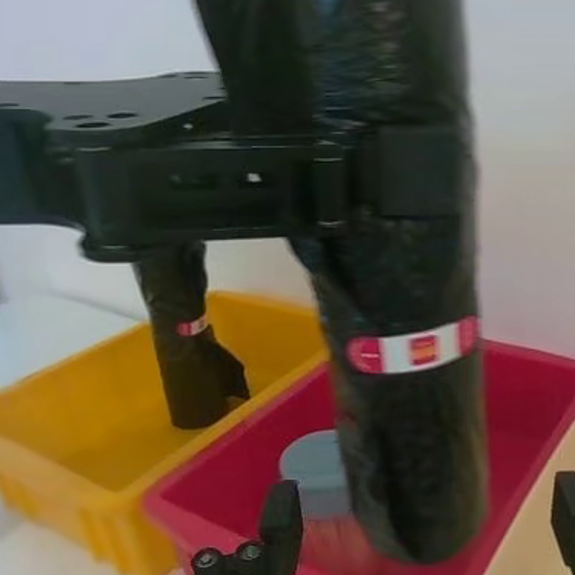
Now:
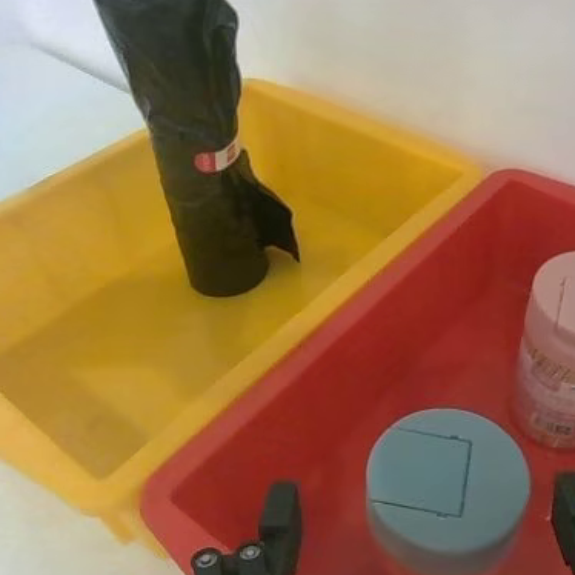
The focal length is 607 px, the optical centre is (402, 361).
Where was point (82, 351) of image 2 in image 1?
[91, 470]
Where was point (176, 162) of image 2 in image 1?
[165, 330]
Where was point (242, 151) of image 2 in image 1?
[209, 325]
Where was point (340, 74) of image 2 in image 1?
[274, 281]
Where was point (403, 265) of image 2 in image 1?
[312, 375]
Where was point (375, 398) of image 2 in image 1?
hidden
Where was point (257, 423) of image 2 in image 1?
[218, 461]
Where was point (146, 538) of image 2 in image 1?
[140, 564]
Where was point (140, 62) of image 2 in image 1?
[148, 271]
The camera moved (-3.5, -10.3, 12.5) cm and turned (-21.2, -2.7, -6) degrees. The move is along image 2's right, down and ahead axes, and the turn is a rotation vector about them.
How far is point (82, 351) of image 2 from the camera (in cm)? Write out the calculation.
Match in image 1: (91, 470)
Lens distortion: small
With the camera's turn undone = (91, 470) rotated by (21.2, 2.7, 6) degrees = (125, 212)
Parallax in y = 212 − 351 = -139 px
Pixels from centre = 212 − 361 = -149 px
Depth = (focal length × move down − pixels from centre × move ahead) ÷ parallax = (607 × (-10.3) − (-149) × 12.5) ÷ (-139) = (-6252.1 − (-1862.5)) ÷ (-139) = -4389.6 ÷ (-139) = 31.6 cm
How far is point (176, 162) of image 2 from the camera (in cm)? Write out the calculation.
Match in image 1: (165, 330)
Lens distortion: small
With the camera's turn undone = (165, 330) rotated by (21.2, 2.7, 6) degrees = (193, 66)
Parallax in y = 66 − 162 = -96 px
Pixels from centre = 66 − 361 = -295 px
Depth = (focal length × move down − pixels from centre × move ahead) ÷ parallax = (607 × (-10.3) − (-295) × 12.5) ÷ (-96) = (-6252.1 − (-3687.5)) ÷ (-96) = -2564.6 ÷ (-96) = 26.7 cm
